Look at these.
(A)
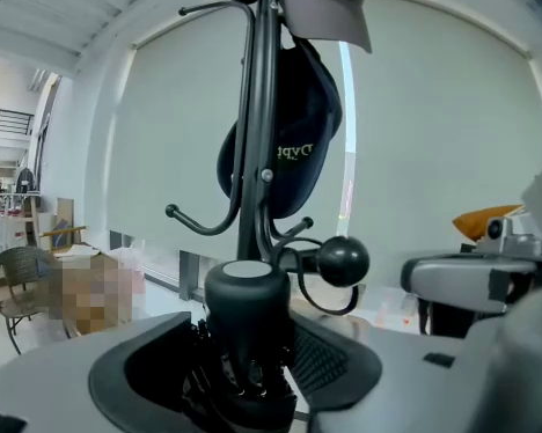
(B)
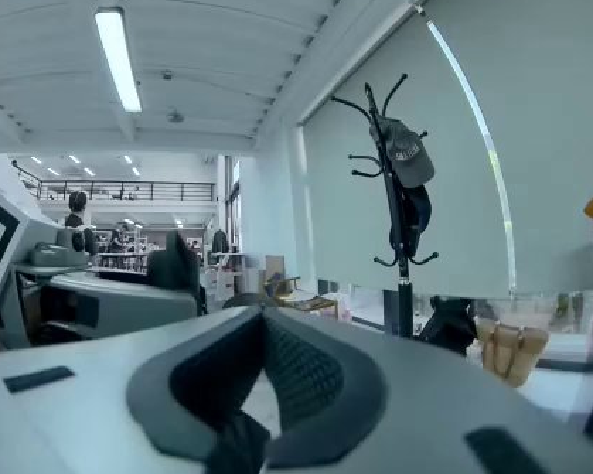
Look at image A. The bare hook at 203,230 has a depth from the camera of 21.5 centimeters.
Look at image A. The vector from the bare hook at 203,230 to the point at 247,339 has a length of 17.0 centimeters.
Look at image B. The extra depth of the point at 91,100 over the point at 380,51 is 21.6 centimeters.
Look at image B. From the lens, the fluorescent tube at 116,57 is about 88.2 centimeters away.
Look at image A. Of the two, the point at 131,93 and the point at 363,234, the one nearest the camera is the point at 363,234.
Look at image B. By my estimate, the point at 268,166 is 278.6 centimeters from the camera.
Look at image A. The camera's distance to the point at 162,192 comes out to 93.8 centimeters.
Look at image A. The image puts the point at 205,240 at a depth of 88.5 centimeters.
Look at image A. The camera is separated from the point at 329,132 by 19.4 centimeters.
